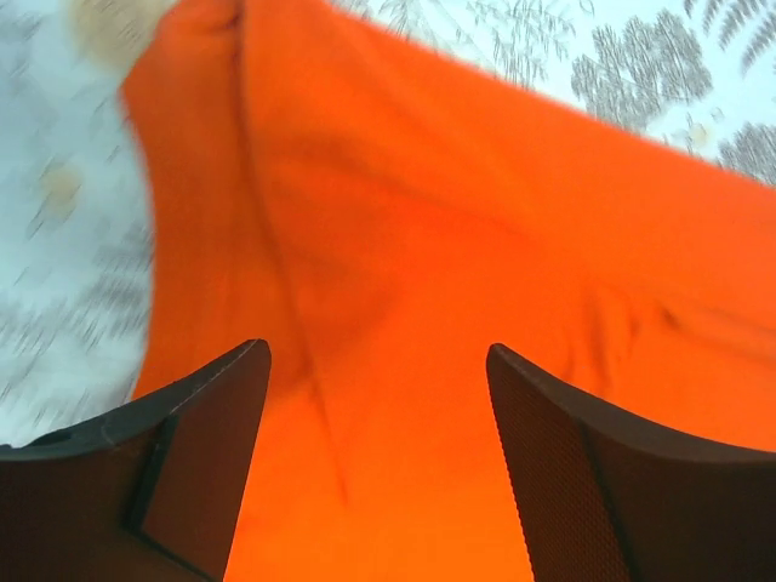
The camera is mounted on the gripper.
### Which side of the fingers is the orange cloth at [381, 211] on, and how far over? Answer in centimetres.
0.2 cm right

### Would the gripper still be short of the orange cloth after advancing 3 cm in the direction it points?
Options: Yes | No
Yes

